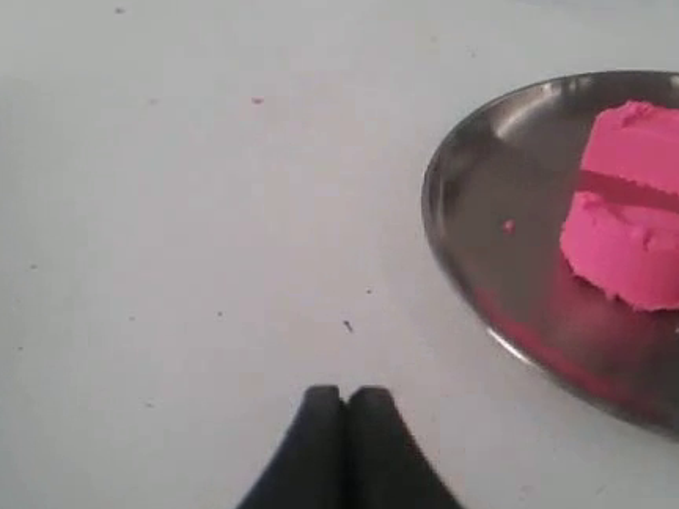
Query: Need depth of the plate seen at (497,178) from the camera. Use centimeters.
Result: 39.1
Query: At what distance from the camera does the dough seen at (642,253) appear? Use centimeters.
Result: 31.5
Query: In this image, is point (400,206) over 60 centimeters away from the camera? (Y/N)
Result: N
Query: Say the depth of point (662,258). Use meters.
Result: 0.313
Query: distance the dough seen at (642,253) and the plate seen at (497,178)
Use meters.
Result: 0.095
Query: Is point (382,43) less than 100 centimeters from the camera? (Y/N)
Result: Y
